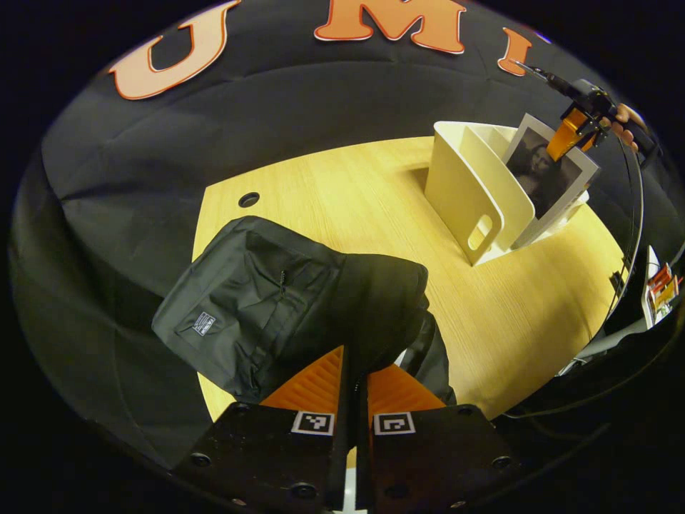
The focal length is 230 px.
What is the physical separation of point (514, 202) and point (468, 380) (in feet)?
1.13

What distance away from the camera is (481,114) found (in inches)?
20.58

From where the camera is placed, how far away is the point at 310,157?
601 millimetres

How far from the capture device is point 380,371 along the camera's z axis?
10.8 centimetres

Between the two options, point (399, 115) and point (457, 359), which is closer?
point (457, 359)

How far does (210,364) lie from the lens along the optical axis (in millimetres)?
250

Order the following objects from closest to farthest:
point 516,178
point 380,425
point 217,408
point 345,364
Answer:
point 380,425 < point 345,364 < point 217,408 < point 516,178

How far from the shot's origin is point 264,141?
19.31 inches

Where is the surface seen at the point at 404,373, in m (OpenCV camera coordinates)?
(0.033, 0.070, 0.103)

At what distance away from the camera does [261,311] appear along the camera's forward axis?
1.005 ft

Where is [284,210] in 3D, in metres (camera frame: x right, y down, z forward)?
(-0.130, -0.117, 0.490)

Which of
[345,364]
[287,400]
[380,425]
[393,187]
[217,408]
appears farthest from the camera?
[393,187]

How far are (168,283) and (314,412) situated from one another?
66.0 cm

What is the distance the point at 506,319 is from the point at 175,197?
0.89 meters

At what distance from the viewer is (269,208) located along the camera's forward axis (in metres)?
0.50

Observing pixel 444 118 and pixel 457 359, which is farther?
pixel 444 118

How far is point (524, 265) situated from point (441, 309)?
0.23 metres

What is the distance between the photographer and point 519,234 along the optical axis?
32.0cm

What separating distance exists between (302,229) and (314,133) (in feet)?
1.02

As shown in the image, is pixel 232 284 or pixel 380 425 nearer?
pixel 380 425

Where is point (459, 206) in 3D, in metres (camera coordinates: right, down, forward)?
(0.209, -0.103, 0.360)

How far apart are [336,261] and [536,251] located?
45.1 cm

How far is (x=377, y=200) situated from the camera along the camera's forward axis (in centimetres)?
48.6
